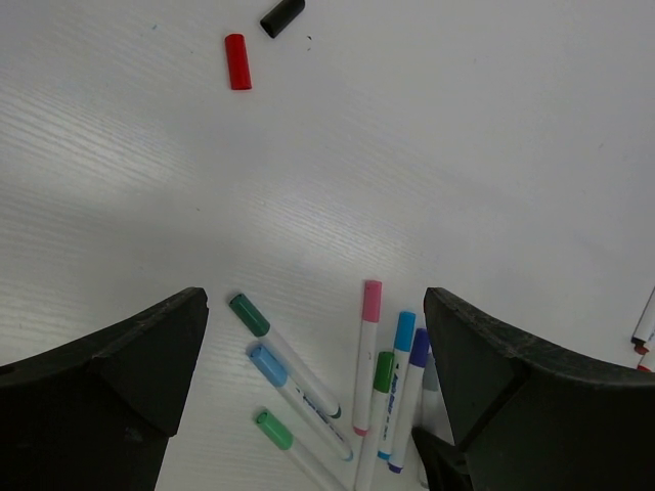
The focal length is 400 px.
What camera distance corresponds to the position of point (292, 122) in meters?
0.264

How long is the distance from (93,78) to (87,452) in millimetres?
208

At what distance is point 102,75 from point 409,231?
0.226m

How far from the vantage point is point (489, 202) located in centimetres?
34.6

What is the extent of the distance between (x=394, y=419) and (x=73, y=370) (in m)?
0.291

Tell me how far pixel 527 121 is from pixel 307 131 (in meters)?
0.211

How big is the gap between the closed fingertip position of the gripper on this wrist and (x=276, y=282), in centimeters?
12.8

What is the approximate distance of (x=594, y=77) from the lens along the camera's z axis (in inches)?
15.12

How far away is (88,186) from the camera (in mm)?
220

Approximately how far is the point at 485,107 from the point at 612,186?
19.4 cm

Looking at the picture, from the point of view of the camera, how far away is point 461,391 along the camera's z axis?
0.111 m

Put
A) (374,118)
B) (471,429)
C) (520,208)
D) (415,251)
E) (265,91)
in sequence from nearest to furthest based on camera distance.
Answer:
(471,429)
(265,91)
(374,118)
(415,251)
(520,208)

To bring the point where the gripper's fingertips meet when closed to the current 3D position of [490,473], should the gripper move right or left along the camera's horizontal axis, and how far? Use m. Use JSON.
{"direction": "right", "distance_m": 0.043}

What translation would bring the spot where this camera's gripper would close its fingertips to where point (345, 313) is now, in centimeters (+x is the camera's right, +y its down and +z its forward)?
(1.7, 3.0, 14.9)

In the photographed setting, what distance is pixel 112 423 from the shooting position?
8.7 centimetres

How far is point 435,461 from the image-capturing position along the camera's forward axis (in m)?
0.312

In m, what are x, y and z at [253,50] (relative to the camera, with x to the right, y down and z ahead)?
(-0.048, -0.125, 0.248)

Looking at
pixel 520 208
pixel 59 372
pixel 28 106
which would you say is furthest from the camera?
pixel 520 208

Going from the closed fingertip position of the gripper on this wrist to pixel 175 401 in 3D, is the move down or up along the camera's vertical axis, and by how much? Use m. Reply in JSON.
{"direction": "down", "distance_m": 0.030}

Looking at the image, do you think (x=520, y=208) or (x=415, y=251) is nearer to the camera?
(x=415, y=251)

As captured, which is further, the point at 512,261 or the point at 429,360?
the point at 512,261

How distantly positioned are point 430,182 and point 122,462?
0.279m

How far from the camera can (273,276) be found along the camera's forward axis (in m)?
0.272

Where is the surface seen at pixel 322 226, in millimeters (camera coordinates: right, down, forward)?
(-5, -17, 283)

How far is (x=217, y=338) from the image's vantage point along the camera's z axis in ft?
0.855

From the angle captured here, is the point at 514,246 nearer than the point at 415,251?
No

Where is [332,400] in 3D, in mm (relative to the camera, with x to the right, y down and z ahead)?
(1, 112, 299)
